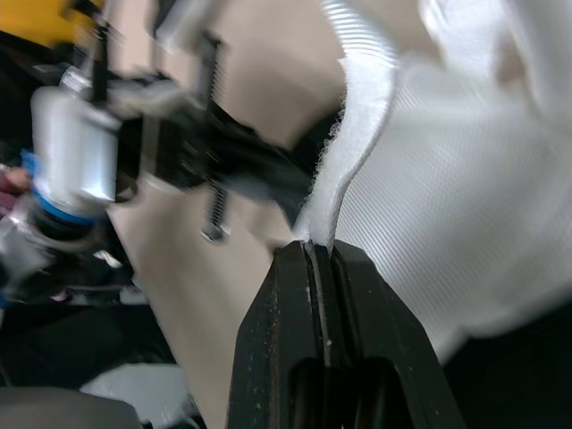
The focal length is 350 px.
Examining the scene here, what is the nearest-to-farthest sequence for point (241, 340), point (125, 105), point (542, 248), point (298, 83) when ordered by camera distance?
1. point (241, 340)
2. point (542, 248)
3. point (125, 105)
4. point (298, 83)

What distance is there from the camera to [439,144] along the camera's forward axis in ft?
0.462

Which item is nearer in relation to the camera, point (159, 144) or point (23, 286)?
point (159, 144)

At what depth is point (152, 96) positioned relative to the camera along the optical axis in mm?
181

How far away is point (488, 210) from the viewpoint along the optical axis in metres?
0.121

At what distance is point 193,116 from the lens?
0.579 ft

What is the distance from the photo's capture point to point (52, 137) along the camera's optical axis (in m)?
0.153

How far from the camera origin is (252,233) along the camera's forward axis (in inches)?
9.19

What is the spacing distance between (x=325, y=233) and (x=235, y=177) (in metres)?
0.112

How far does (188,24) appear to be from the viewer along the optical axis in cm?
31.7

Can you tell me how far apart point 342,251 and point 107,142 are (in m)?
0.116

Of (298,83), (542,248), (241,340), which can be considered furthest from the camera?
(298,83)

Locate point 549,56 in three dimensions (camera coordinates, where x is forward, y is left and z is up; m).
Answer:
(0.116, -0.088, 0.054)

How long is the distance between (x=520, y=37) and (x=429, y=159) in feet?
0.170

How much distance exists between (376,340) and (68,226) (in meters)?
0.289

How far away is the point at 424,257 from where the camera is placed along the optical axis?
0.423 feet

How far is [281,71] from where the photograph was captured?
0.246 m

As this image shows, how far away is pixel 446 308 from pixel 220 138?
5.22 inches

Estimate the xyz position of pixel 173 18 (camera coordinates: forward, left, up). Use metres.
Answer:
(0.315, 0.103, 0.180)

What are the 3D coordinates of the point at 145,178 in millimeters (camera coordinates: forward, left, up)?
(190, 77, 21)

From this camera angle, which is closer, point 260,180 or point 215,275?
point 260,180

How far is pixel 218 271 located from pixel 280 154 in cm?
11.4
